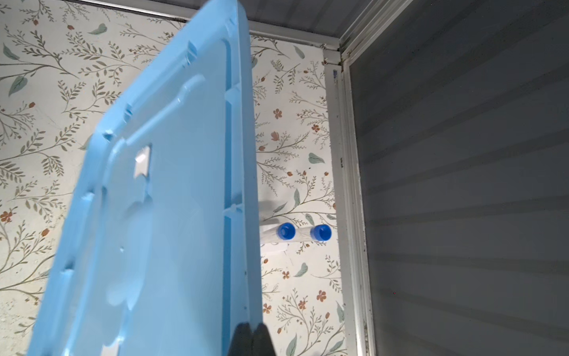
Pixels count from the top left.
- The point at x=460, y=250 or the point at x=334, y=332, which one's closer?
- The point at x=460, y=250
- Which object has the greater depth, the point at x=184, y=151 or the point at x=435, y=224?
- The point at x=435, y=224
- Can you see whether the point at x=45, y=17 or the point at x=243, y=224 is farther from the camera?
- The point at x=45, y=17
- Tell me the distance between the camera and the point at x=514, y=6. No need to be exact.
- About 0.33 m
- What is the Euclidean distance between the point at x=514, y=6 and the point at x=184, y=151? No need to be exact.
- About 0.39 m
